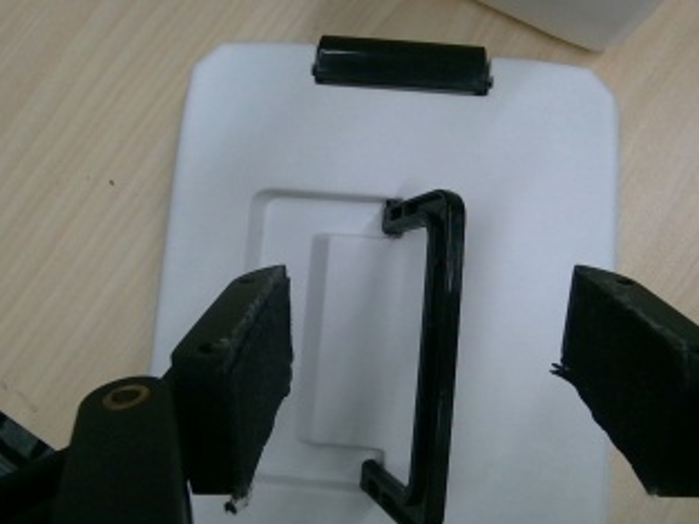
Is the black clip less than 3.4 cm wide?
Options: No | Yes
Yes
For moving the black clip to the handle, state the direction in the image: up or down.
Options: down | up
down
